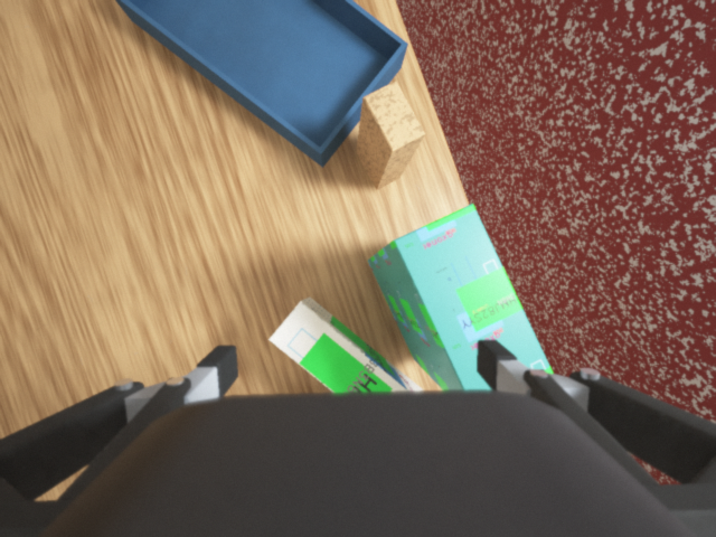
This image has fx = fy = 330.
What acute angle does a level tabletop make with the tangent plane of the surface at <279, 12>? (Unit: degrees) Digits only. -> 0
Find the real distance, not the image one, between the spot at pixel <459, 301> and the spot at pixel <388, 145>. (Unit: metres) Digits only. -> 0.11
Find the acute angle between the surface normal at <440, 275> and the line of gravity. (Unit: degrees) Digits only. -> 0
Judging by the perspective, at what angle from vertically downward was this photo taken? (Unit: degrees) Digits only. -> 4
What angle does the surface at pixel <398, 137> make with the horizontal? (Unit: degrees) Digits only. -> 0
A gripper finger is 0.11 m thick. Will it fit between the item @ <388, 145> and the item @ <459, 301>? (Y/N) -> N.
